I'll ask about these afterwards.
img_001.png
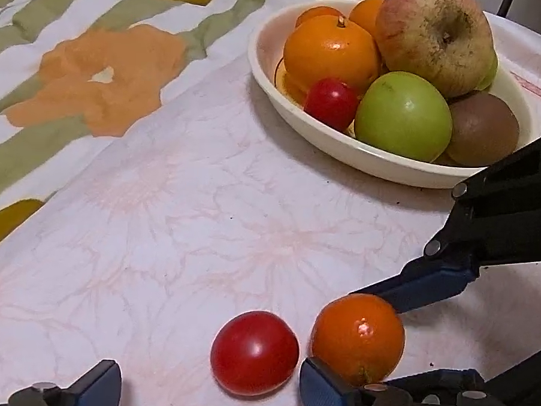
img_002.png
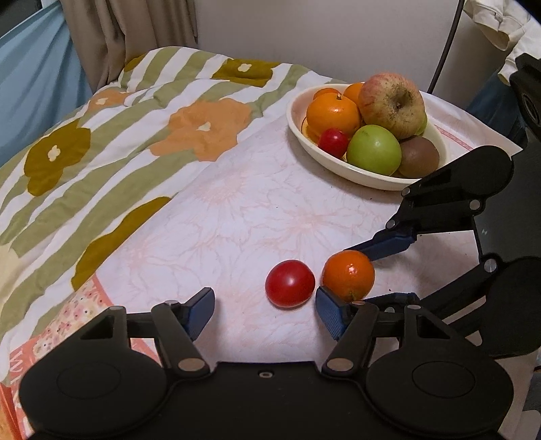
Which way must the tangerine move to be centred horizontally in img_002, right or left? left
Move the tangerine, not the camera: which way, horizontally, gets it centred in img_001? left
